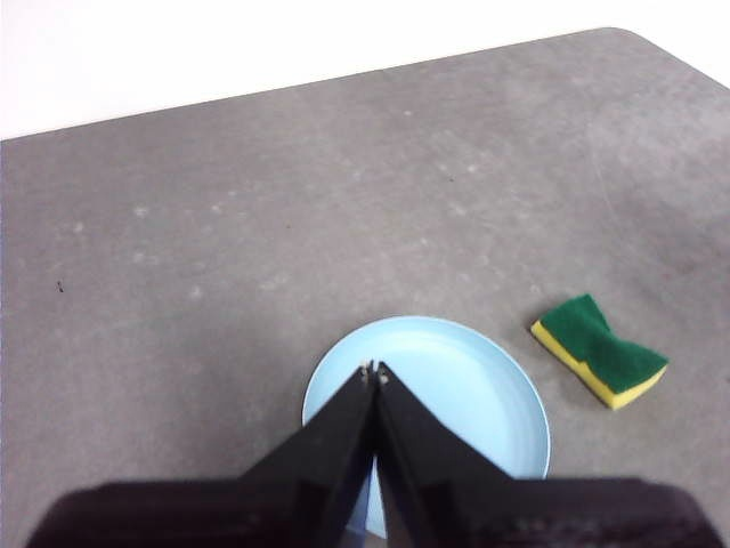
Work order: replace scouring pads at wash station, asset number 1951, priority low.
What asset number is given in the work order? The asset number is 1951.
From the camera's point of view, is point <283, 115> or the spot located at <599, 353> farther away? point <283, 115>
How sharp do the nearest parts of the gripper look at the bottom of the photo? Dark and blurry
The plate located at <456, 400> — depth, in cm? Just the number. 46.0
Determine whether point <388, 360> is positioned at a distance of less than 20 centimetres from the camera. nope
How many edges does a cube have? A cube has 12 edges.
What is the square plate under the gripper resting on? The plate is round, resting on a grey surface.
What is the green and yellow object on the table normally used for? It is a sponge, normally used for scrubbing and washing dishes.
